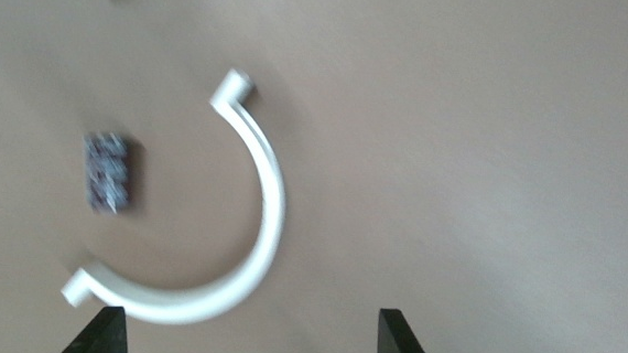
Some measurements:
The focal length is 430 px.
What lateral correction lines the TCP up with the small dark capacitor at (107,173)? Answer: Left: 100mm.
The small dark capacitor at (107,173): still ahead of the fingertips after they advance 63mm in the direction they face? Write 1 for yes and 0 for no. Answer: 1
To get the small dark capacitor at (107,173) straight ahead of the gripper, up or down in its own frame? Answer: Up.
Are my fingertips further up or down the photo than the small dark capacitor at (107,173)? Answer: Down.
